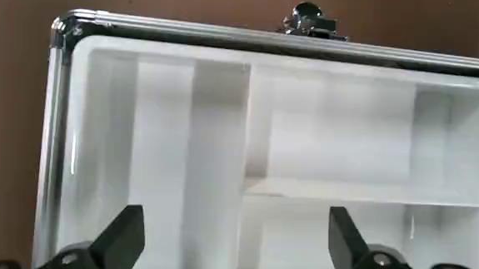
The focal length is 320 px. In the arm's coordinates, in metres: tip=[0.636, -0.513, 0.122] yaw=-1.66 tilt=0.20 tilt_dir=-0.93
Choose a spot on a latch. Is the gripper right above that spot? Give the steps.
Latch: pixel (311, 22)
Where the gripper would land: (233, 193)
Gap right in the image ≈ 0.038 m
Gap up in the image ≈ 0.094 m
Image right, in the arm's axes = (cos(yaw), sin(yaw)) = (cos(-1.66), sin(-1.66)) = (-0.089, -0.996)
Image up, in the arm's axes = (-sin(yaw), cos(yaw)) = (0.996, -0.089)
Move = gap right × image right + gap up × image up = 0.038 × (-0.089, -0.996) + 0.094 × (0.996, -0.089) = (0.090, -0.046) m
Goal = tip + move = (0.636, -0.513) + (0.090, -0.046) = (0.726, -0.559) m
Length of the move = √(0.090² + (-0.046)²) = 0.101 m
Lined up (within 0.02 m)? 0.101 ≥ 0.02, so no
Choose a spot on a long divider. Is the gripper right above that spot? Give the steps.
Long divider: pixel (242, 210)
Where the gripper would land: (233, 193)
Gap right in the image ≈ 0.006 m
Gap up in the image ≈ -0.011 m
Image right, in the arm's axes = (cos(yaw), sin(yaw)) = (cos(-1.66), sin(-1.66)) = (-0.089, -0.996)
Image up, in the arm's axes = (-sin(yaw), cos(yaw)) = (0.996, -0.089)
Move = gap right × image right + gap up × image up = 0.006 × (-0.089, -0.996) + (-0.011) × (0.996, -0.089) = (-0.011, -0.005) m
Goal = tip + move = (0.636, -0.513) + (-0.011, -0.005) = (0.625, -0.518) m
Length of the move = √((-0.011)² + (-0.005)²) = 0.012 m
Lined up (within 0.02 m)? 0.012 < 0.02, so yes
